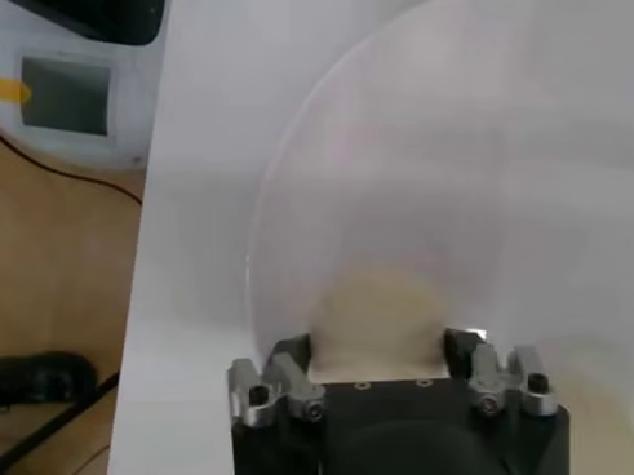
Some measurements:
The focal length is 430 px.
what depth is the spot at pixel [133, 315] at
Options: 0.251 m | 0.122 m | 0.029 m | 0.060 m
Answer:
0.251 m
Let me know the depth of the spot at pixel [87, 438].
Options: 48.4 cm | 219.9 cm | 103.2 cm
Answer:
103.2 cm
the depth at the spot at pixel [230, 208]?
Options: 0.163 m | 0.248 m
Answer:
0.248 m
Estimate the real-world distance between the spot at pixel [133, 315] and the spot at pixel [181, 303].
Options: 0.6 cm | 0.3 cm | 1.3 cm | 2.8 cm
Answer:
2.8 cm
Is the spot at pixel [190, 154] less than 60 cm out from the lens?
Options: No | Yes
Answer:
Yes
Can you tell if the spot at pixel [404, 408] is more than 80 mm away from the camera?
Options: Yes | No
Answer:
Yes
